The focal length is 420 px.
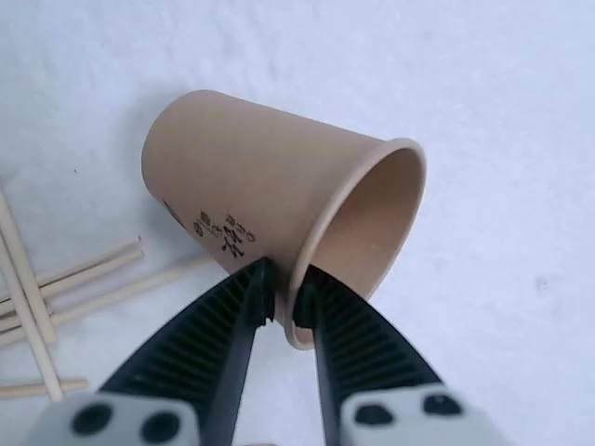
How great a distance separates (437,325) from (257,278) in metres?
0.123

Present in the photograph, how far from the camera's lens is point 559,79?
0.185m

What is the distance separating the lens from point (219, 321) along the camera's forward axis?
10.3cm

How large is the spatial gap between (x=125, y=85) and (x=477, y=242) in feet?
0.564

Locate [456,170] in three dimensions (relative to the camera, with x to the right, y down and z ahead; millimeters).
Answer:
(67, -24, 190)

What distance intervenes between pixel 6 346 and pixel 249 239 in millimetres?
147

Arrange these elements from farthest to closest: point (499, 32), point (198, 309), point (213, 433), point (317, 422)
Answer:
point (317, 422) > point (499, 32) > point (198, 309) > point (213, 433)

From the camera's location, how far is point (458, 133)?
7.35 inches

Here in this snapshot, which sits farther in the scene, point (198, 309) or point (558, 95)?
point (558, 95)

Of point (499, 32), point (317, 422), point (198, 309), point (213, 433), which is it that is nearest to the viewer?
point (213, 433)

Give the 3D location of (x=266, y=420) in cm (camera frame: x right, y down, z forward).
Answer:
(-2.0, 9.8, 20.9)

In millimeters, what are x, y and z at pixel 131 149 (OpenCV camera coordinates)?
(-76, -32, 183)

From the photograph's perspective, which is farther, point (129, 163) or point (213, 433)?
point (129, 163)

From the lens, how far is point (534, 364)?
0.713 feet

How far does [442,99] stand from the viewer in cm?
18.4

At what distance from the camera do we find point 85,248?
0.189 m

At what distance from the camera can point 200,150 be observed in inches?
5.77

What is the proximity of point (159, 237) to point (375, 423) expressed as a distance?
14.1 centimetres

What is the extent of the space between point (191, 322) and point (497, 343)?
0.170 meters

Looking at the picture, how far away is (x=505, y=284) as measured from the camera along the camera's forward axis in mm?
205

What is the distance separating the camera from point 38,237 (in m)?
0.187

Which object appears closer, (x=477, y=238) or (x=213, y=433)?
(x=213, y=433)

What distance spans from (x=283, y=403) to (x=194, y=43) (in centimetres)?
17.2
